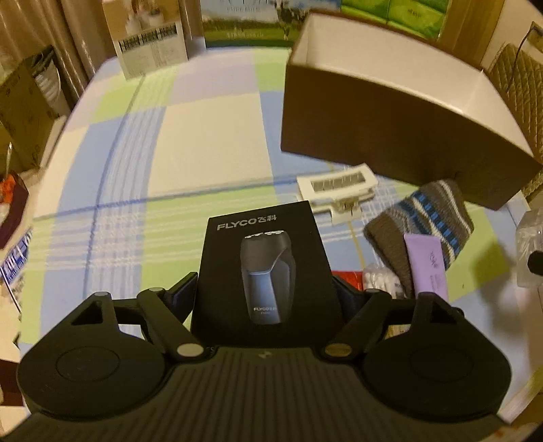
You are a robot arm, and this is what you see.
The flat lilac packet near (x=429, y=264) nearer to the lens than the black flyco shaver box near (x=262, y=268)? Nope
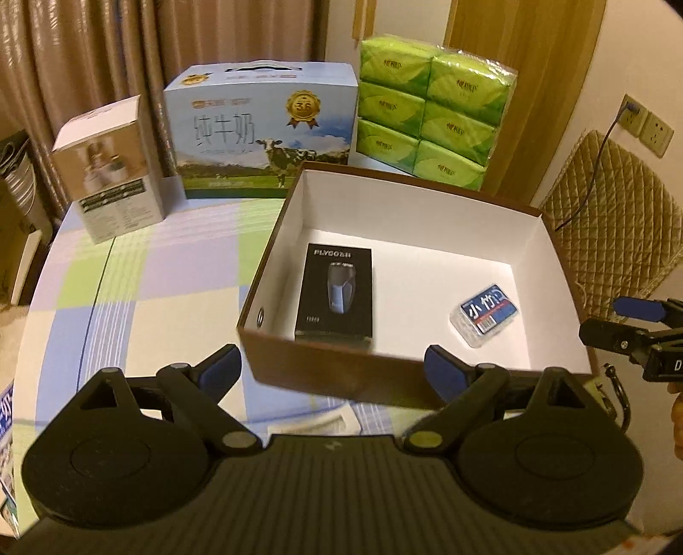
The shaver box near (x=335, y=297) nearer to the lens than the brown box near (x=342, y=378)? Nope
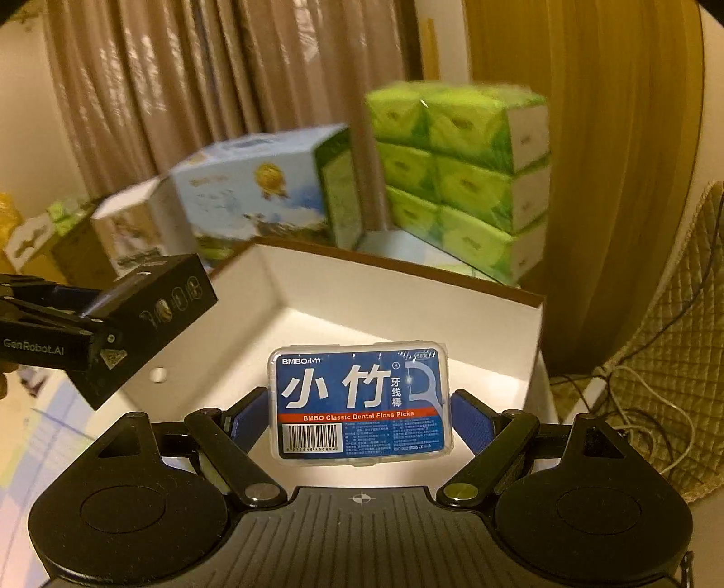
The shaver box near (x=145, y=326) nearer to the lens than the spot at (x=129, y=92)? Yep
